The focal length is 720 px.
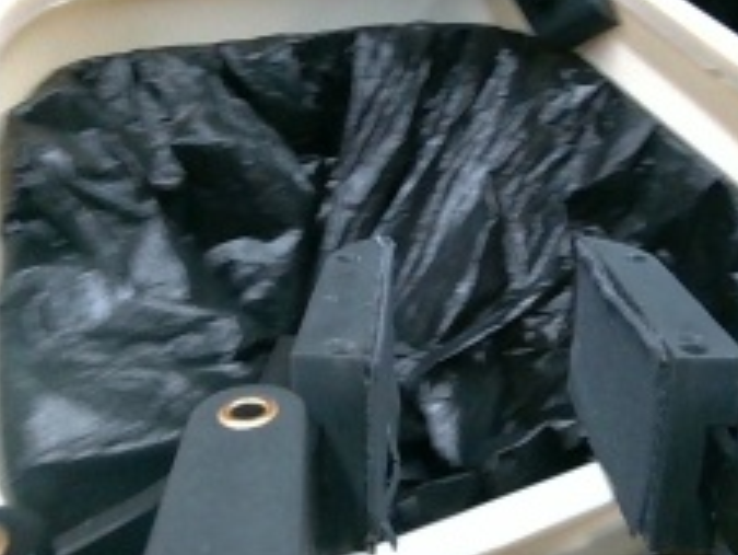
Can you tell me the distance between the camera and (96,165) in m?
0.19

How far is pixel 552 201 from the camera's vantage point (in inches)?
8.24

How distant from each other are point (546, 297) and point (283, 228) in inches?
3.09

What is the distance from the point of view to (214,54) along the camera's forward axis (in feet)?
0.72

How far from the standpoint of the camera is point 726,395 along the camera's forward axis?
0.07 m

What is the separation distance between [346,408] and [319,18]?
0.18m

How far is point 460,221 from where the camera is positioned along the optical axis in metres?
0.21

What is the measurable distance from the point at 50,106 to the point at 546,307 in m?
0.14

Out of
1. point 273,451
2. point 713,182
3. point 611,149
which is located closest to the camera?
point 273,451

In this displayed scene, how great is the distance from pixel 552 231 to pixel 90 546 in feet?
0.54

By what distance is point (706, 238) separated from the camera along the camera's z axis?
0.585 feet

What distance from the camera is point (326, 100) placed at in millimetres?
229

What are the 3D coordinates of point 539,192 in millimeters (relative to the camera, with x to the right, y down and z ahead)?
(52, -26, 211)

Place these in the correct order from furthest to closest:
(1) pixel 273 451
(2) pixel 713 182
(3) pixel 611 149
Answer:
(3) pixel 611 149, (2) pixel 713 182, (1) pixel 273 451

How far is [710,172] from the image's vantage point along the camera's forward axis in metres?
0.18

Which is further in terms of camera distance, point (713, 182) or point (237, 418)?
point (713, 182)

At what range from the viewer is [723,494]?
68 mm

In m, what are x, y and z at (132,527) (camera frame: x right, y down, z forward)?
(-0.021, 0.023, 0.068)

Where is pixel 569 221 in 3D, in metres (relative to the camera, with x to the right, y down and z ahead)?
(0.060, -0.017, 0.207)

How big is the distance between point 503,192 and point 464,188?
12 mm

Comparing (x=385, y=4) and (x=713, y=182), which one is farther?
(x=385, y=4)

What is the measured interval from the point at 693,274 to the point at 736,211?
19mm

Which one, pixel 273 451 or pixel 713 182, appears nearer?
pixel 273 451
